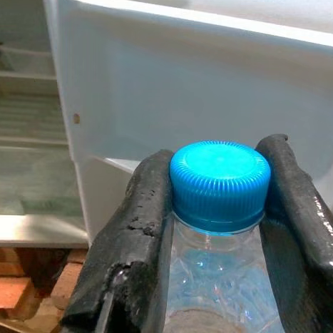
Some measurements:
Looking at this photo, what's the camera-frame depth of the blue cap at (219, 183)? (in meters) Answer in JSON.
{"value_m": 0.074}
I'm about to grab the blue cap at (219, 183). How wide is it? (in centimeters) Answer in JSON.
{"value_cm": 2.7}
